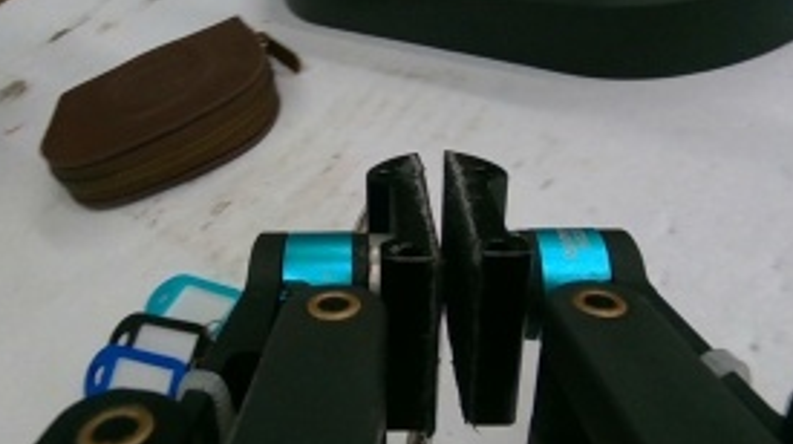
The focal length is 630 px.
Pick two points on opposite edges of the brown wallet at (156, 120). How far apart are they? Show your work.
Actual size: about 12.1 cm
Endpoints: (54, 170), (293, 55)
Apparent size = sqrt((293 - 54)^2 + (170 - 55)^2) = 265 px
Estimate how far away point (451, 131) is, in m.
0.24
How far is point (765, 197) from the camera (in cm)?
18.2
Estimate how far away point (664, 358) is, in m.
0.07
